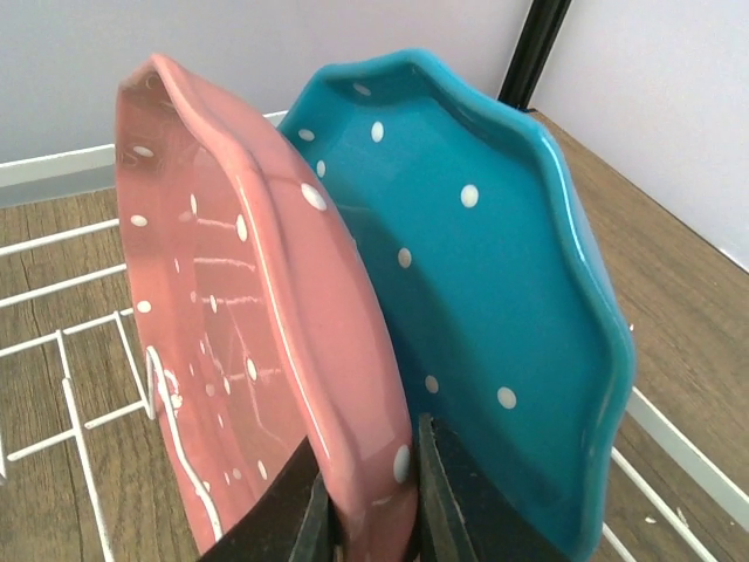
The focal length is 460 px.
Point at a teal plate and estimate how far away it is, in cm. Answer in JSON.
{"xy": [451, 187], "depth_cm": 12.2}
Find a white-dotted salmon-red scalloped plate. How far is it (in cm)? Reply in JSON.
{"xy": [222, 309], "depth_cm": 17.4}
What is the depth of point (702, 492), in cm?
26.1
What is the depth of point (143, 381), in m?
0.26
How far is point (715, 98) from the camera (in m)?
0.41
